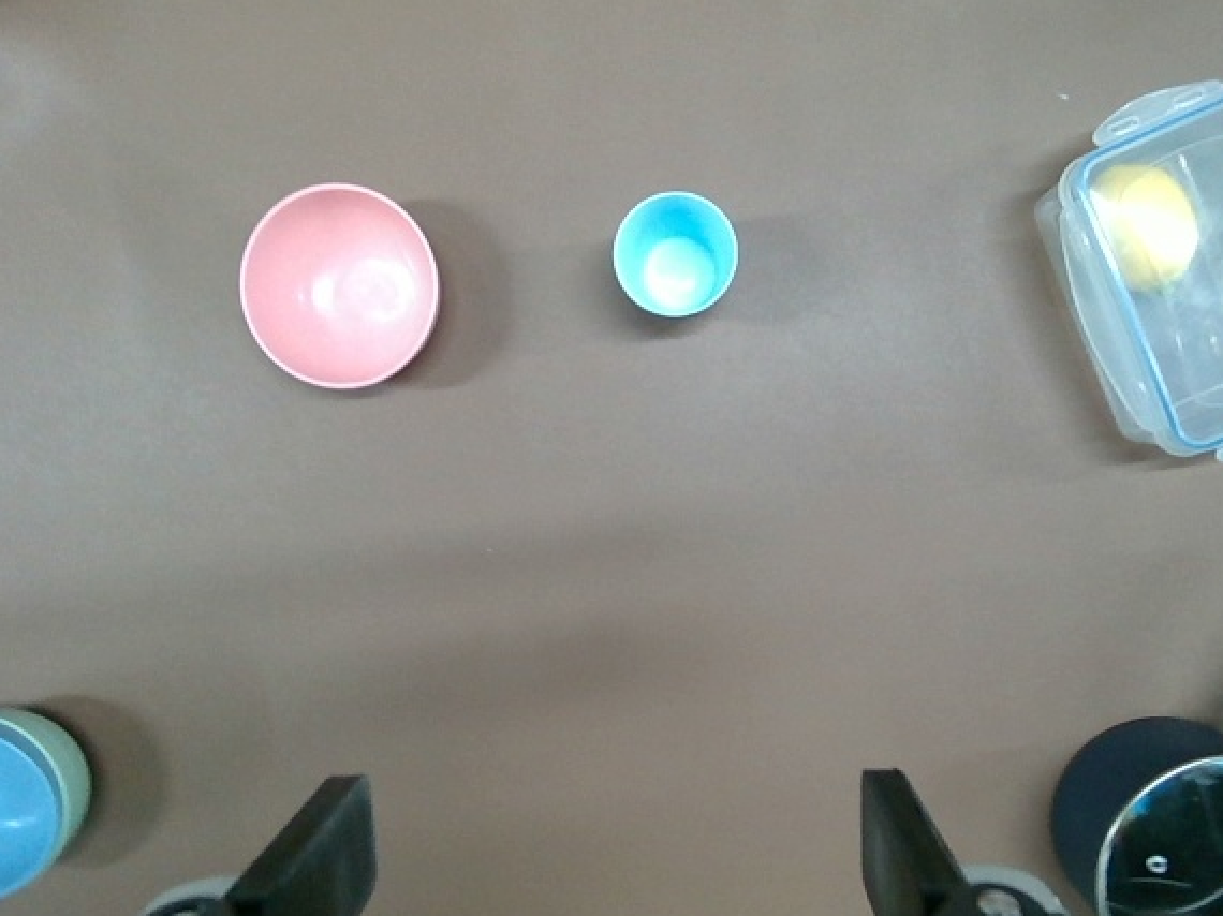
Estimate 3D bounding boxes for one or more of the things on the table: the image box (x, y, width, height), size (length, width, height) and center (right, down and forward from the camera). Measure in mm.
- light blue cup: [614, 191, 124, 126]; [80, 75, 33]; [45, -139, 572] mm
- pink bowl: [240, 184, 200, 204]; [136, 130, 30]; [-188, -118, 603] mm

